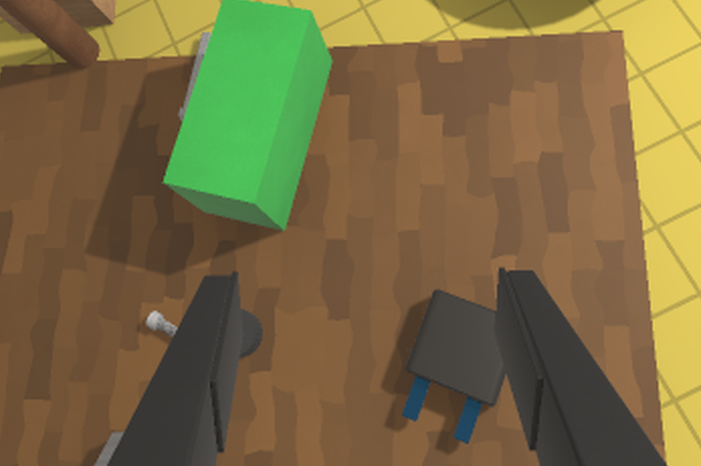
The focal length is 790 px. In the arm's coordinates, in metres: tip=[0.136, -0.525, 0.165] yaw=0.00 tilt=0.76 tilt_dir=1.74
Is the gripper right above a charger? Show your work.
Charger: pixel (455, 358)
Where the gripper would land, going straight down: (418, 350)
Gap right in the image ≈ 0.015 m
Gap up in the image ≈ -0.003 m
Image right, in the arm's axes = (cos(yaw), sin(yaw)) = (cos(0.00), sin(0.00)) = (1.000, 0.000)
Image up, in the arm's axes = (-sin(yaw), cos(yaw)) = (0.000, 1.000)
Move = gap right × image right + gap up × image up = 0.015 × (1.000, 0.000) + (-0.003) × (0.000, 1.000) = (0.015, -0.003) m
Goal = tip + move = (0.136, -0.525) + (0.015, -0.003) = (0.151, -0.528) m
Length of the move = √(0.015² + (-0.003)²) = 0.015 m
Lined up (within 0.02 m)? 0.015 < 0.02, so yes
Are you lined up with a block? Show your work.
Block: pixel (251, 113)
Where the gripper would land, going straight down: (418, 350)
Gap right in the image ≈ -0.062 m
Gap up in the image ≈ 0.095 m
Image right, in the arm's axes = (cos(yaw), sin(yaw)) = (cos(0.00), sin(0.00)) = (1.000, 0.000)
Image up, in the arm's axes = (-sin(yaw), cos(yaw)) = (0.000, 1.000)
Move = gap right × image right + gap up × image up = -0.062 × (1.000, 0.000) + 0.095 × (0.000, 1.000) = (-0.062, 0.095) m
Goal = tip + move = (0.136, -0.525) + (-0.062, 0.095) = (0.074, -0.430) m
Length of the move = √((-0.062)² + 0.095²) = 0.113 m
Lined up (within 0.02 m)? 0.113 ≥ 0.02, so no
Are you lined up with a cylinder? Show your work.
Cylinder: pixel (41, 15)
Where the gripper would land, going straight down: (418, 350)
Gap right in the image ≈ -0.162 m
Gap up in the image ≈ 0.152 m
Image right, in the arm's axes = (cos(yaw), sin(yaw)) = (cos(0.00), sin(0.00)) = (1.000, 0.000)
Image up, in the arm's axes = (-sin(yaw), cos(yaw)) = (0.000, 1.000)
Move = gap right × image right + gap up × image up = -0.162 × (1.000, 0.000) + 0.152 × (0.000, 1.000) = (-0.162, 0.152) m
Goal = tip + move = (0.136, -0.525) + (-0.162, 0.152) = (-0.026, -0.373) m
Length of the move = √((-0.162)² + 0.152²) = 0.222 m
Lined up (within 0.02 m)? 0.222 ≥ 0.02, so no
